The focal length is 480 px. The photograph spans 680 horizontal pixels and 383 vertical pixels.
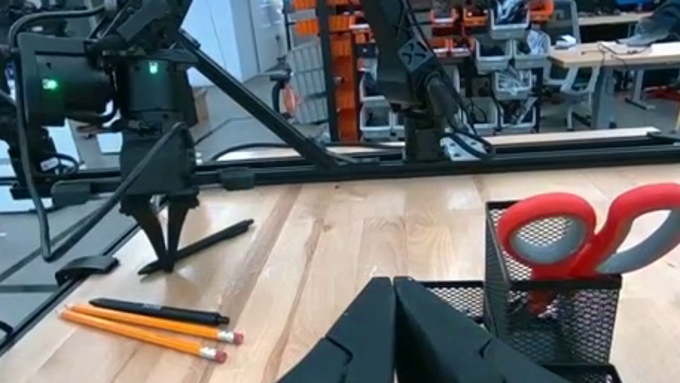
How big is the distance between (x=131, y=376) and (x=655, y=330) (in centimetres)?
37.8

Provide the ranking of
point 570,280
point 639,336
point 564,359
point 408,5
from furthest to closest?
point 408,5
point 639,336
point 564,359
point 570,280

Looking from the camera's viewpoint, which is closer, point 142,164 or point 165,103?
point 142,164

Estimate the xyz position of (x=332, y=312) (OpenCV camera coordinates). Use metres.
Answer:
(-0.006, 0.100, 0.395)

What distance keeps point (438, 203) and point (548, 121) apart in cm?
305.7

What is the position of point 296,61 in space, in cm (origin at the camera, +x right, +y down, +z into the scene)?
(-23.9, -71.6, 270.1)

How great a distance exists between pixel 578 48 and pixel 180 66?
2.381 m

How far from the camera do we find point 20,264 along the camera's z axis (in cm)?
241.2

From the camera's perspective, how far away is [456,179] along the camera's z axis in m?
0.652

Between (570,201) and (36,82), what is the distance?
0.410 metres

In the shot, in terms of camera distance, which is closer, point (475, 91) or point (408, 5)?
point (408, 5)

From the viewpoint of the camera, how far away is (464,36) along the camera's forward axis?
2.151 m

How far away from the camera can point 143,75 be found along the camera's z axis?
43.6 cm

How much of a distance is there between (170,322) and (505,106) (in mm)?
2087

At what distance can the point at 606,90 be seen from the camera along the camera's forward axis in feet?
8.512

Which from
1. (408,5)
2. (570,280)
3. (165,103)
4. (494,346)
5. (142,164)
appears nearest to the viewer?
(494,346)

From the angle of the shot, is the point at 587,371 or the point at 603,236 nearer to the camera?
the point at 603,236

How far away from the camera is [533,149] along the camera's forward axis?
0.687m

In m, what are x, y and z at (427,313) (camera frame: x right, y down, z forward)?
(0.015, 0.021, 0.082)

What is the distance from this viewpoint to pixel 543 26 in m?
2.082

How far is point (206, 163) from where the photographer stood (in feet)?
2.472

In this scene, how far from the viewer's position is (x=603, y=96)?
2.614 m

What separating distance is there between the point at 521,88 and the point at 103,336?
2146 mm
